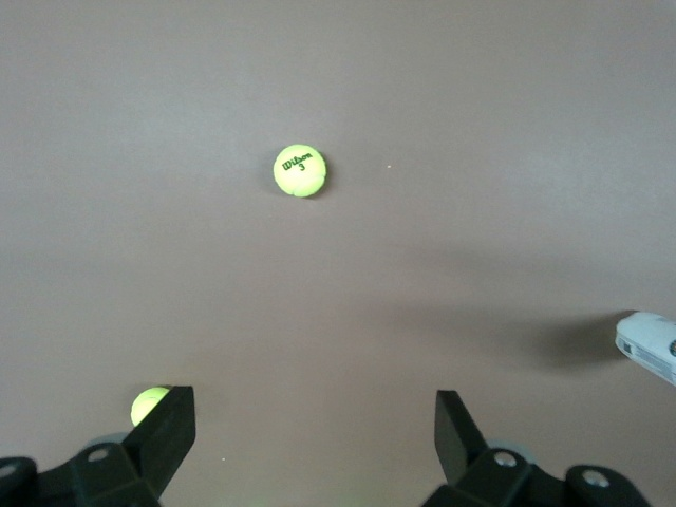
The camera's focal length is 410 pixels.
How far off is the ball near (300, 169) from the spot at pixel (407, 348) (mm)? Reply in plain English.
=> The distance is about 307 millimeters.
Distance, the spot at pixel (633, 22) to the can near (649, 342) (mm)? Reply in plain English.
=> ~422 millimeters
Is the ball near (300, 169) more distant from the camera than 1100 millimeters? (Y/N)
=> N
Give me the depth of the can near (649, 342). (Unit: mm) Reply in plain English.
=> It's about 530 millimeters away.
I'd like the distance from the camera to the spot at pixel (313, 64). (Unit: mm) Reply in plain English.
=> Somewhere near 557 millimeters.
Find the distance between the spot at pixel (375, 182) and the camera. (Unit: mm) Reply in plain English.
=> About 580 millimeters from the camera.
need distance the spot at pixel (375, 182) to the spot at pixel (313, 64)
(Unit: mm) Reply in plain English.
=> 181 millimeters or so.
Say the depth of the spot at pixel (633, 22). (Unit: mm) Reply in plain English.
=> 537 millimeters, roughly.
